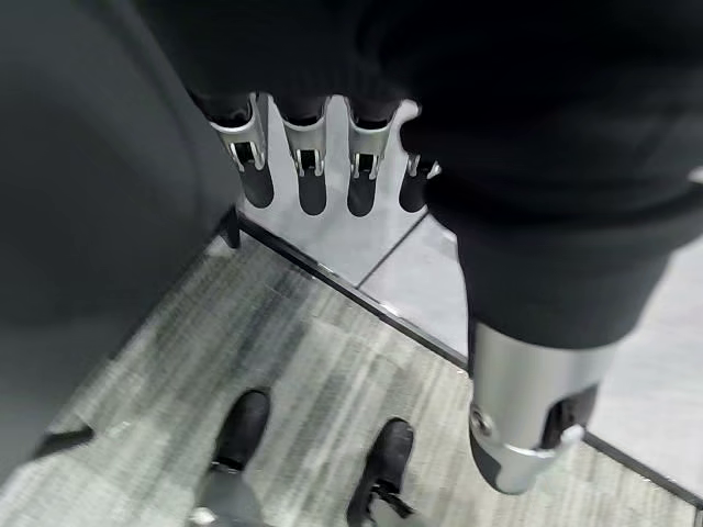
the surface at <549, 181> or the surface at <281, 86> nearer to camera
surface at <549, 181>
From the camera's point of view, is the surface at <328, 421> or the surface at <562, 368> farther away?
surface at <328, 421>
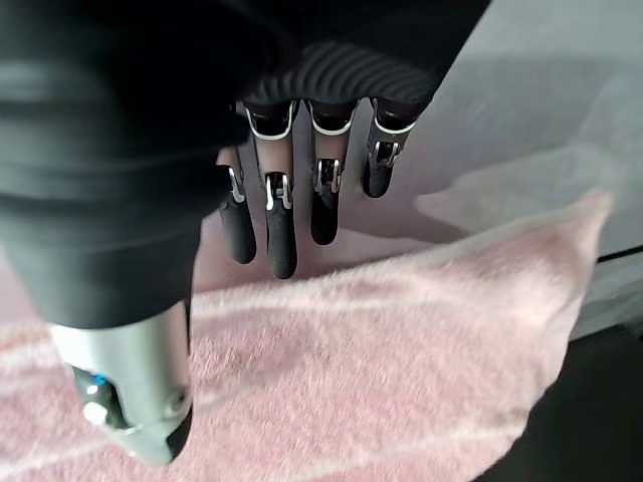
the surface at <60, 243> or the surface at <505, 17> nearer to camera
surface at <60, 243>
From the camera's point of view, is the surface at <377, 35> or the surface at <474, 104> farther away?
surface at <474, 104>
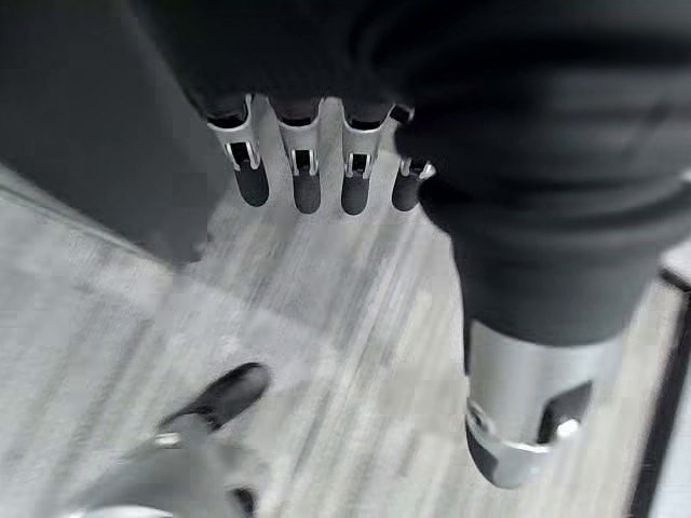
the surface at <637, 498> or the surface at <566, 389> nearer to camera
surface at <566, 389>
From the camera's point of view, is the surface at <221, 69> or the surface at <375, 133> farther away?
surface at <375, 133>
